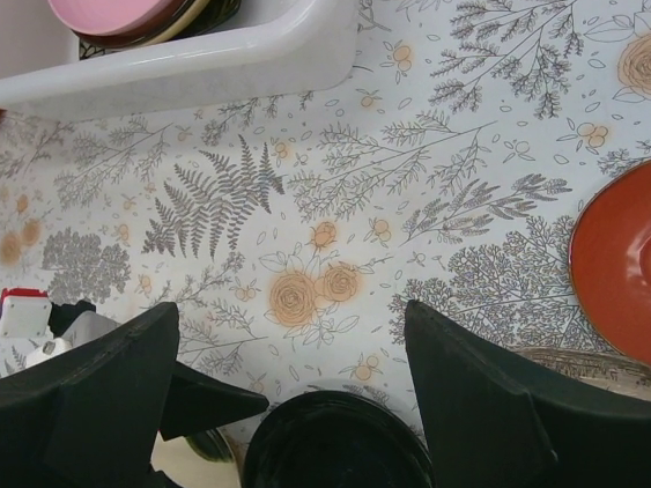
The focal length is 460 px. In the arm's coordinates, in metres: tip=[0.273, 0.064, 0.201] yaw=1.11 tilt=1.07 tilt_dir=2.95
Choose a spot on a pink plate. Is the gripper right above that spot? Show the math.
Pink plate: pixel (98, 2)
Going straight down, the gripper lands at: (412, 312)
Offset right in the picture ≈ -0.258 m
Offset up in the picture ≈ 0.279 m
Picture right, in the arm's axes = (cos(yaw), sin(yaw)) = (cos(1.11), sin(1.11)) = (0.445, 0.896)
Picture up, in the arm's axes = (-sin(yaw), cos(yaw)) = (-0.896, 0.445)
Move = offset right * picture right + offset up * picture up = -0.258 * (0.445, 0.896) + 0.279 * (-0.896, 0.445) = (-0.365, -0.107) m
New position = tip + move = (0.273, 0.064) + (-0.365, -0.107) = (-0.092, -0.043) m
Distance to move = sqrt((-0.365)^2 + (-0.107)^2) = 0.380 m
Lined up (within 0.02 m)? 0.380 >= 0.02, so no
